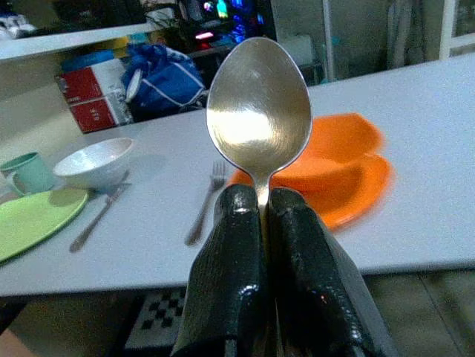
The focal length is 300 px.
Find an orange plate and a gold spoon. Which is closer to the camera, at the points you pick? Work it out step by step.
Orange plate: at (364, 193), depth ≈ 33.4 cm
Gold spoon: at (259, 120), depth ≈ 12.1 cm
Compare the depths: 12.1 < 33.4
Closer to the camera: gold spoon
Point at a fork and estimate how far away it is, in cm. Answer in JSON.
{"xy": [204, 204], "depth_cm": 42.2}
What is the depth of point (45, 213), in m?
0.50
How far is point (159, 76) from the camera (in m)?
1.00
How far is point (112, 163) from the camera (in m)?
0.52
